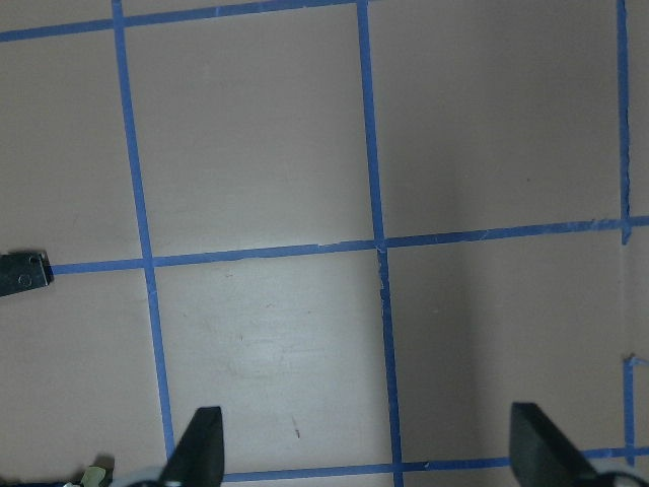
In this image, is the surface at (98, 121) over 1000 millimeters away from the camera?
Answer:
No.
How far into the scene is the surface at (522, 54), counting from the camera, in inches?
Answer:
Roughly 17.7 inches from the viewpoint.
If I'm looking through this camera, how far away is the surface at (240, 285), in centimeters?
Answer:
Roughly 48.4 centimeters.
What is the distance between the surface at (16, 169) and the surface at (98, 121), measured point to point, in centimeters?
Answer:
approx 10.1 centimeters
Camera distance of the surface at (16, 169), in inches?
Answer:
Somewhere near 18.9 inches.
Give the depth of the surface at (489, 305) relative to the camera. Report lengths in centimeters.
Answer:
The surface at (489, 305) sits about 47.7 centimeters away.
